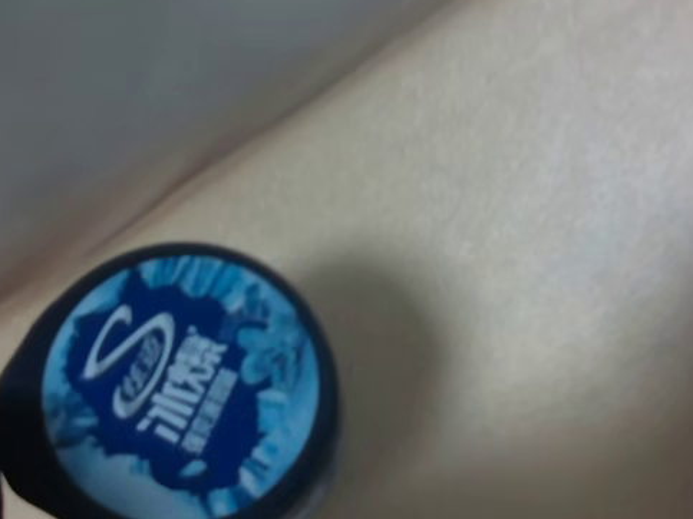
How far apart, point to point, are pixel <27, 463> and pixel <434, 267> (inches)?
5.2 inches
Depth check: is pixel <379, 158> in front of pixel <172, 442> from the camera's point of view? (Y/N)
N
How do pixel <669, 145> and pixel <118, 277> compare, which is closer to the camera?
pixel <118, 277>
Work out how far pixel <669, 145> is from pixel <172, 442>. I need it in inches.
6.8 inches
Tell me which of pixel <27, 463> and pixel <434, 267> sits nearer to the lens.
pixel <27, 463>
